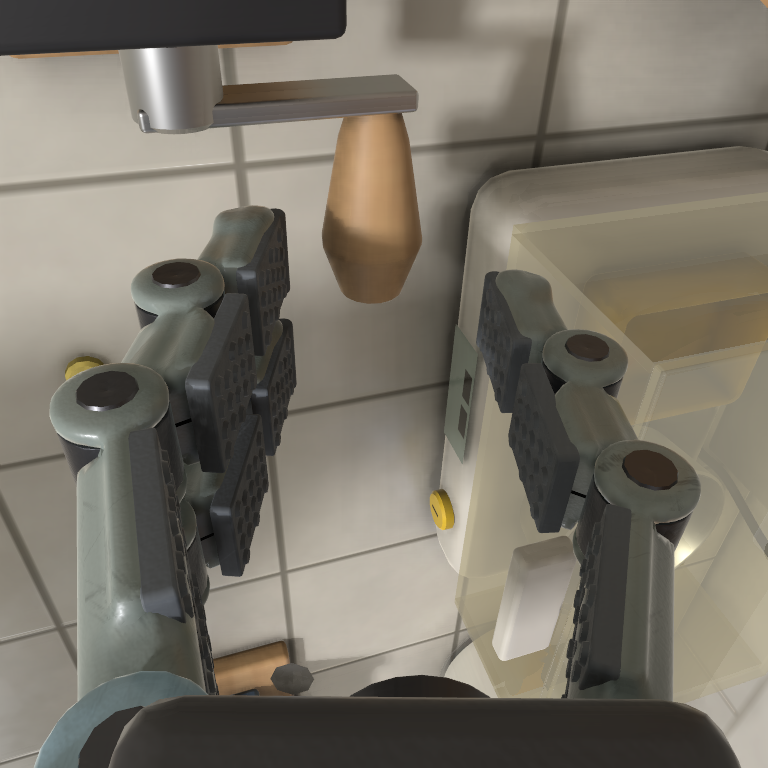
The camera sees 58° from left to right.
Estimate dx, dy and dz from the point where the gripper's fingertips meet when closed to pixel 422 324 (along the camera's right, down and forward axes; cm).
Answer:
(1.4, -1.0, 12.0)

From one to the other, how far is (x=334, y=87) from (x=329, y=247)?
0.031 metres

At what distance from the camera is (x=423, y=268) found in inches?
9.82

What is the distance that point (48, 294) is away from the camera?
0.212 m

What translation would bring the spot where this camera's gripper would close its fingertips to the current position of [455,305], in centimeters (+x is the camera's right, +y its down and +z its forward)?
(2.7, -1.8, 11.9)

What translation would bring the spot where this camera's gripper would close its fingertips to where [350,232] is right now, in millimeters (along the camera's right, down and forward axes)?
(-7, -18, -6)

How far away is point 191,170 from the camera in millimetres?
203

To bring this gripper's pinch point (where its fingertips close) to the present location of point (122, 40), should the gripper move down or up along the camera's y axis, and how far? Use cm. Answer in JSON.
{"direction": "up", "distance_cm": 3.5}

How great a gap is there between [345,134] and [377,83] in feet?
0.036

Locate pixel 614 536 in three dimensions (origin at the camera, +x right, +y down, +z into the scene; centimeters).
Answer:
(3.1, 2.0, 9.2)

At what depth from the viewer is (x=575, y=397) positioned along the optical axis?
0.114 meters

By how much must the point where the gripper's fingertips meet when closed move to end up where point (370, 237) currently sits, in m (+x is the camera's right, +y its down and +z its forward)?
(-0.003, -0.017, -0.007)

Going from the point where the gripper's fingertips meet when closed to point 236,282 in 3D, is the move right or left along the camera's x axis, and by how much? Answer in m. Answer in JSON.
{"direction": "left", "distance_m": 0.026}

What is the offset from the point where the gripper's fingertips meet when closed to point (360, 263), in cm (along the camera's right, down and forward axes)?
(-0.5, -1.2, -0.4)

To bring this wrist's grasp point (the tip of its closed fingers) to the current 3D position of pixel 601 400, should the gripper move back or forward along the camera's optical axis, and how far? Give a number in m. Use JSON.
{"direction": "back", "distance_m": 0.030}

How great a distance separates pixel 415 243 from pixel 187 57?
0.183 feet

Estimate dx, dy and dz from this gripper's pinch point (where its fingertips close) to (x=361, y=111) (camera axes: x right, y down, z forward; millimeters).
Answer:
(-5, -37, -19)

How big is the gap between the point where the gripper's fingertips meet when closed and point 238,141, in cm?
9.2

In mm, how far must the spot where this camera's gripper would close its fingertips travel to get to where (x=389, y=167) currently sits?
32

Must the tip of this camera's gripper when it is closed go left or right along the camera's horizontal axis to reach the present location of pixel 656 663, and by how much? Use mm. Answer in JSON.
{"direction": "right", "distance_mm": 32}
